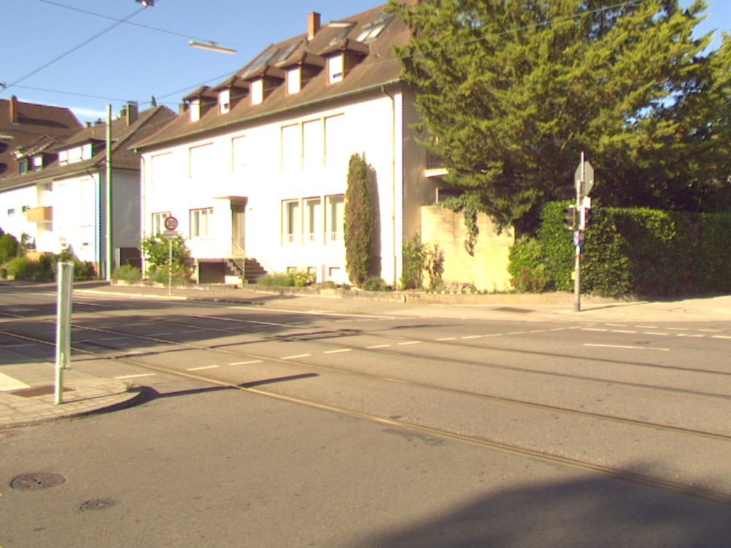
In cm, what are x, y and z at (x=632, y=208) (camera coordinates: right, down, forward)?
(857, -205, 2232)

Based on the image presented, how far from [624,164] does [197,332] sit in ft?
43.5

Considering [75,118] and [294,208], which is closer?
[294,208]

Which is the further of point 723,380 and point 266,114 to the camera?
point 266,114

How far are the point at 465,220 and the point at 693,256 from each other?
25.9 feet

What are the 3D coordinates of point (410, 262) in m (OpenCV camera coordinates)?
(1.68, -0.39, 26.28)

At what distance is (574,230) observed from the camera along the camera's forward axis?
19.2m

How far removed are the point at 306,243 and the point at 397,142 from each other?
6854 millimetres

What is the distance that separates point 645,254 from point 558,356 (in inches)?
494

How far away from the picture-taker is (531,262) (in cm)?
2247

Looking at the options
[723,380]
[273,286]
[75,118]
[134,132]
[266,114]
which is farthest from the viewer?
[75,118]

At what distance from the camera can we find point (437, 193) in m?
27.1

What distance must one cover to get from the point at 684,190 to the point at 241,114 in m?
20.7

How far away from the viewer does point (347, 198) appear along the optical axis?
26.8 meters

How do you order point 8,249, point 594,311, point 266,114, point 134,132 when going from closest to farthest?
point 594,311 < point 266,114 < point 134,132 < point 8,249

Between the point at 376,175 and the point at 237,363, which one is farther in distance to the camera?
the point at 376,175

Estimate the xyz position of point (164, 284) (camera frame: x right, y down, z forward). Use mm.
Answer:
(-9516, 470, 36244)

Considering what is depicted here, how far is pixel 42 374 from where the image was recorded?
9.59 meters

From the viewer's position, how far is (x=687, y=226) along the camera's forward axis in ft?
75.5

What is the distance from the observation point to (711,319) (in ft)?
60.4

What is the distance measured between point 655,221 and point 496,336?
10575mm

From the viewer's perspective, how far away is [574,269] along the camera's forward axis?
69.5ft

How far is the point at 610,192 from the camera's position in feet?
75.6
